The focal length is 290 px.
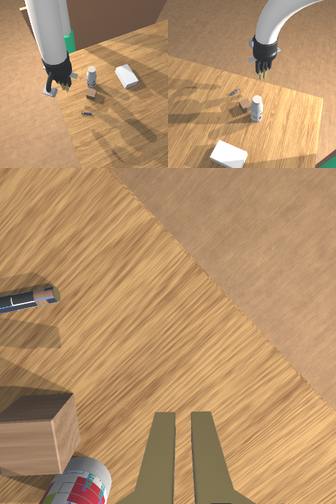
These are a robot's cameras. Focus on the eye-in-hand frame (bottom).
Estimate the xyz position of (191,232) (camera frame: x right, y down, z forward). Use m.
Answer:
(0.080, -0.354, 0.987)

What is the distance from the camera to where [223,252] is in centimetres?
100.0

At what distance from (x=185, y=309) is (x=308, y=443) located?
138 millimetres

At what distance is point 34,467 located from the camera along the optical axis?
18.3cm

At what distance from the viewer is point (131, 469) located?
0.23 meters

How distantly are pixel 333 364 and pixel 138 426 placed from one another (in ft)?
3.55

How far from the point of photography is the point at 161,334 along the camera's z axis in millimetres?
199

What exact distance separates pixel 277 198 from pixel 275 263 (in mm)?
208

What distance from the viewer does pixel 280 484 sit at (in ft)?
0.74

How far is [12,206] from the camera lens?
0.602 feet

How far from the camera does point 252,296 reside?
103.1 centimetres

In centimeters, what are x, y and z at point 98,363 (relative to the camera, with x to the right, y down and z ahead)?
(-4.8, 1.9, 20.6)

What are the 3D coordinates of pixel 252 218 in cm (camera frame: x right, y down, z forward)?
(28.5, -39.5, 97.0)

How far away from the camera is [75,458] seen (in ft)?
0.73

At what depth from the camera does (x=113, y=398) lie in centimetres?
21.2
